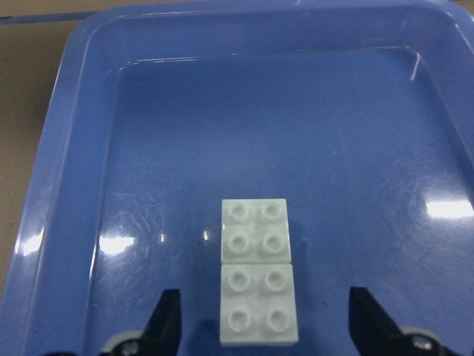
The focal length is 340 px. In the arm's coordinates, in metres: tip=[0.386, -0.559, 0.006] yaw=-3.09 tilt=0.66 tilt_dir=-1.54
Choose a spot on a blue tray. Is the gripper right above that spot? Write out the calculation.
Blue tray: at (331, 107)
Going straight down, the gripper lands at: (264, 304)
Gap right in the image: about 0.050 m
Gap up in the image: about 0.123 m
Image right, in the arm's axes = (cos(yaw), sin(yaw)) = (cos(-3.09), sin(-3.09)) = (-0.999, -0.052)
Image up, in the arm's axes = (-sin(yaw), cos(yaw)) = (0.052, -0.999)
Move = gap right * image right + gap up * image up = 0.050 * (-0.999, -0.052) + 0.123 * (0.052, -0.999) = (-0.044, -0.125) m
New position = tip + move = (0.386, -0.559) + (-0.044, -0.125) = (0.342, -0.684) m
Distance to move = sqrt((-0.044)^2 + (-0.125)^2) = 0.133 m
Lined up (within 0.02 m)? 0.133 >= 0.02, so no
